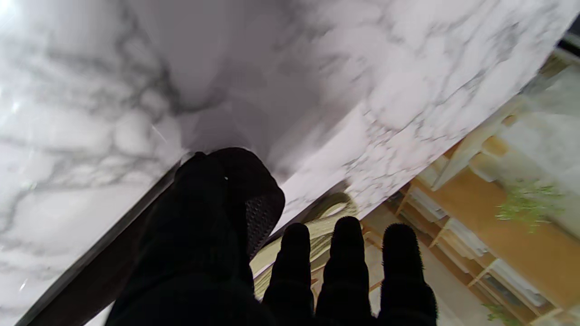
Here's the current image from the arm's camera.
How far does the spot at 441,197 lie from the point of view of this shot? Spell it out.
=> Sixty-eight centimetres
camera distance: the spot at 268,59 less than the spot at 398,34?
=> Yes
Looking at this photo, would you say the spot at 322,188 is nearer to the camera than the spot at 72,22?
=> No
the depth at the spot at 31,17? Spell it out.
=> Six centimetres
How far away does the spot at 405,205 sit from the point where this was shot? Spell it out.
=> Sixty-nine centimetres
